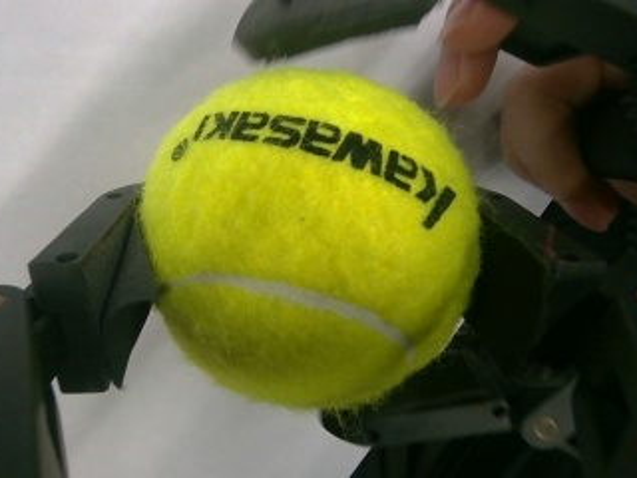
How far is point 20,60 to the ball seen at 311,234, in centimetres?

About 12 centimetres.

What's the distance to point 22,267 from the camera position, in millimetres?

About 134 millimetres.

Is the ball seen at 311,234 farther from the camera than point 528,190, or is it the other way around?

Point 528,190.

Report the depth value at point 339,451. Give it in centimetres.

About 19 centimetres.

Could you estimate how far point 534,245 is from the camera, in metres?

About 0.08 metres.

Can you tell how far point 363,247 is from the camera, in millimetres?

About 67 millimetres.

